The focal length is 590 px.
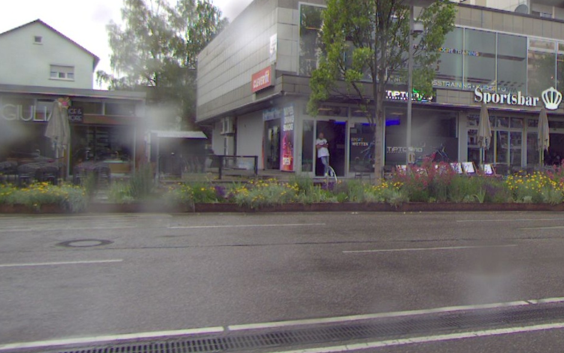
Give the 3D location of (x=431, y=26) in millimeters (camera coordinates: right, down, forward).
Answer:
(5385, -5217, 20572)

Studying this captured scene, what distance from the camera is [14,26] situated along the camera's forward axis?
5784 cm

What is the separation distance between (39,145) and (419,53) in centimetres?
2188

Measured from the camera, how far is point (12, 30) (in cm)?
5787

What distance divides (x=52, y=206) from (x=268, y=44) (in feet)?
42.5

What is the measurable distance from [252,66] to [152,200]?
46.5 ft

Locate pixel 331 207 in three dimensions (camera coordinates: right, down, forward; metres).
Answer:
(1.21, 0.71, 14.02)

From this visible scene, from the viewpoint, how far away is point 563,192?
14742 millimetres

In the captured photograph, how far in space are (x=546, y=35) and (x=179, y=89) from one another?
156ft

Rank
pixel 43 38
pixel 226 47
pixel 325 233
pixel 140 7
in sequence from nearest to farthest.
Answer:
pixel 325 233 → pixel 226 47 → pixel 43 38 → pixel 140 7

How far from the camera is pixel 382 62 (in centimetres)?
2083

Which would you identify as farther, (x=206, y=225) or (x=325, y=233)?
(x=206, y=225)

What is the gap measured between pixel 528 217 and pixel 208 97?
28006 mm

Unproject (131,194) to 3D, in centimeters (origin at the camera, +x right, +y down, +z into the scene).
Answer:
(-330, 37, 1420)

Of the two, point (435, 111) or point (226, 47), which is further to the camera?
point (226, 47)

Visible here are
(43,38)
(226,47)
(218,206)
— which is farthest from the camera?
(43,38)

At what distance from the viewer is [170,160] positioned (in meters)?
23.0

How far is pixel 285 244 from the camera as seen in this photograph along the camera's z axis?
8.93 m

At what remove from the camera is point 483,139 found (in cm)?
2229

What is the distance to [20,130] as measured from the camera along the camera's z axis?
121 feet

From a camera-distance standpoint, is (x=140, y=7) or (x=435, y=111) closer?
(x=435, y=111)

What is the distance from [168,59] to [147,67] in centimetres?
228

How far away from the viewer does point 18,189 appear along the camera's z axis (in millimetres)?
13480
